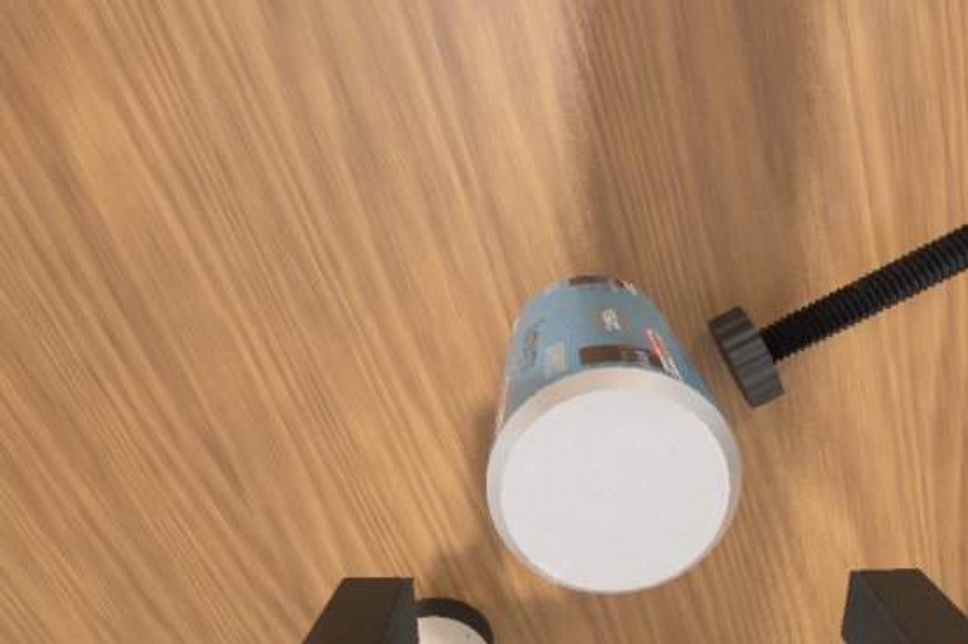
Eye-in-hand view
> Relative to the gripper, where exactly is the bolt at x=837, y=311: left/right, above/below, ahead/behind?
The move is 92 millimetres right, 10 millimetres up and 166 millimetres forward.
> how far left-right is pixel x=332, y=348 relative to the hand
Maybe 103 millimetres left.
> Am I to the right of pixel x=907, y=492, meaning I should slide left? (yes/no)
no
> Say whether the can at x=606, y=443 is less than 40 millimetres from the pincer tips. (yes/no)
no
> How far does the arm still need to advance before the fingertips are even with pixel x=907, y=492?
Close to 196 millimetres.
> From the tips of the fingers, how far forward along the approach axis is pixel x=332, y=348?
Approximately 189 millimetres.
